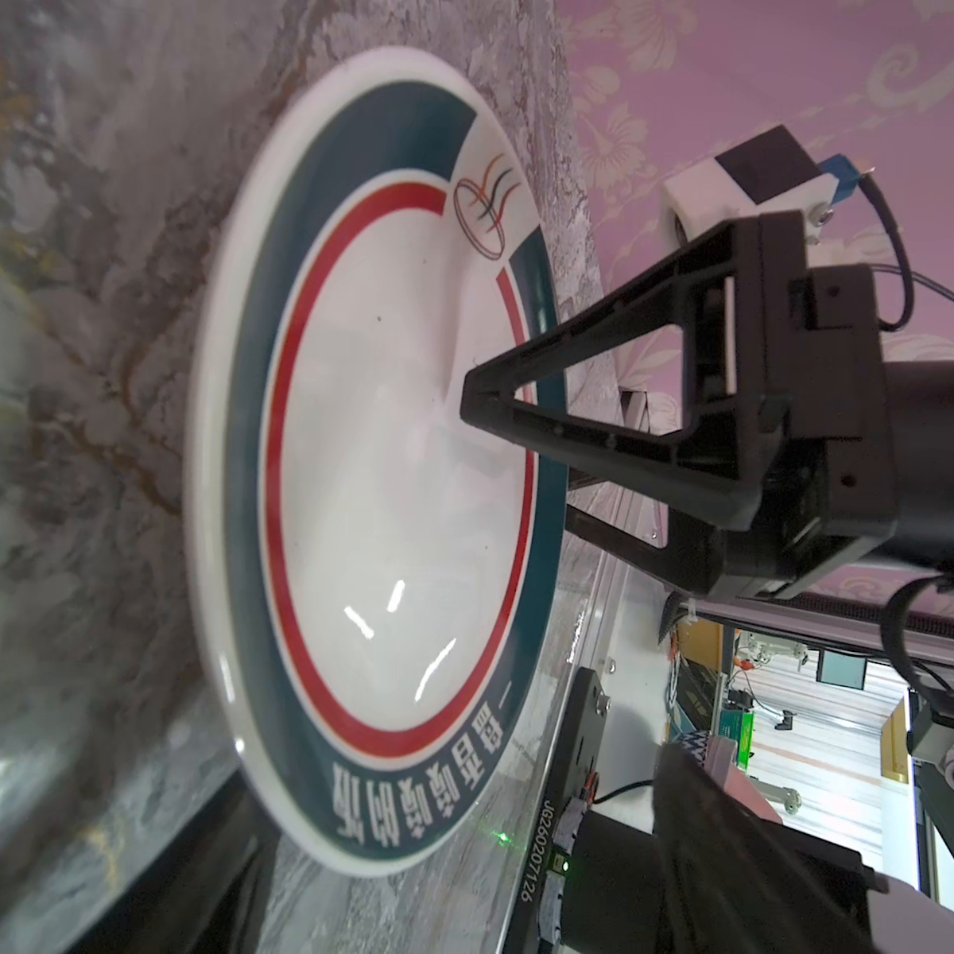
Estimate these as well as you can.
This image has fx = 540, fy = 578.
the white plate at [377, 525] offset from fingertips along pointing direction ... 5.5 cm
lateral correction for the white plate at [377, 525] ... left
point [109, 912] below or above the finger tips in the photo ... below
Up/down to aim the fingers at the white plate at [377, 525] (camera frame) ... up
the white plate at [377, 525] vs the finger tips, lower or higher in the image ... higher
